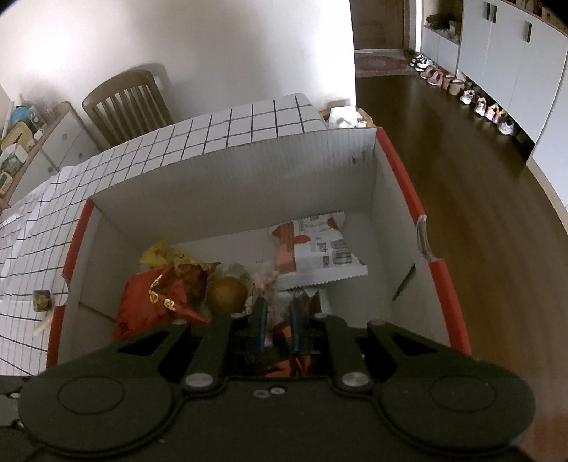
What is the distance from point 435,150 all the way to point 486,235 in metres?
0.581

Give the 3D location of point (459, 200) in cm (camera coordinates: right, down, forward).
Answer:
(88.4, -20.6, 106.2)

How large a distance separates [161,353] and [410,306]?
0.157 meters

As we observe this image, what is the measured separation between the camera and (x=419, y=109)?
4.782 ft

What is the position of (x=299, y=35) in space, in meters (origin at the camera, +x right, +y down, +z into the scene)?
(0.077, -0.771, 0.764)

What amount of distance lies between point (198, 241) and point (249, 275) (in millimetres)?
85

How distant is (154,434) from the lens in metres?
0.036

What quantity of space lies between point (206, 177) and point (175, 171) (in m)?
0.026

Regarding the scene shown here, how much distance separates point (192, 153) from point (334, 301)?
0.299 metres

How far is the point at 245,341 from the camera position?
9.2 cm

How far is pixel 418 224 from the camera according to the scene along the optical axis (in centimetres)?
13.5

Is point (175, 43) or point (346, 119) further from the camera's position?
point (346, 119)

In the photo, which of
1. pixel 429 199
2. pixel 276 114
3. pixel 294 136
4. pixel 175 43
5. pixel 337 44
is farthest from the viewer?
pixel 429 199

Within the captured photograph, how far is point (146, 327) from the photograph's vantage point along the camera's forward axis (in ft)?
0.576

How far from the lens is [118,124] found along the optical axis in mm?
957

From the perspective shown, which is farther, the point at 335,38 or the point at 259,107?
the point at 335,38

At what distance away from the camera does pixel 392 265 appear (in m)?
0.200

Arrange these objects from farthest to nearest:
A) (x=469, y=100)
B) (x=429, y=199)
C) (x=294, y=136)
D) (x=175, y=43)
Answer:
(x=469, y=100) → (x=429, y=199) → (x=175, y=43) → (x=294, y=136)

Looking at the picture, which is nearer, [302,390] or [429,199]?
[302,390]

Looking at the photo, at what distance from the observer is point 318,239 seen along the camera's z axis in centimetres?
20.5

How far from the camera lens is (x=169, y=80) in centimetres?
86.1

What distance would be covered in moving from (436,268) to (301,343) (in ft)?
0.267

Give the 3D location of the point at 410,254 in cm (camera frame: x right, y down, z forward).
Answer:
(8.3, 0.8, 15.2)
